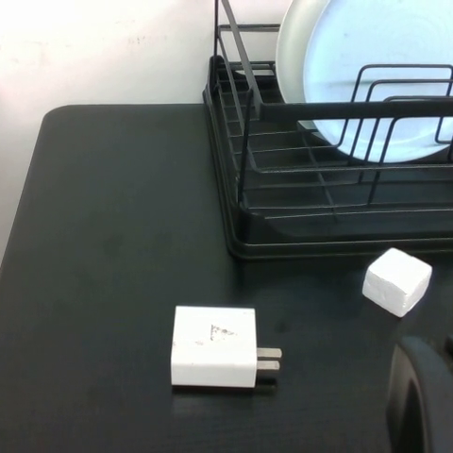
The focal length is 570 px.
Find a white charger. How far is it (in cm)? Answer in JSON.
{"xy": [216, 353], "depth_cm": 36.0}
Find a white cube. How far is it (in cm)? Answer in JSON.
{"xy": [397, 278], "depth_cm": 41.8}
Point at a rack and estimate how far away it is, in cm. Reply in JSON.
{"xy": [298, 198], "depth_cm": 51.4}
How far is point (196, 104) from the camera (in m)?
0.70
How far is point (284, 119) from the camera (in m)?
0.39
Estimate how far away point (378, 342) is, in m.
0.40
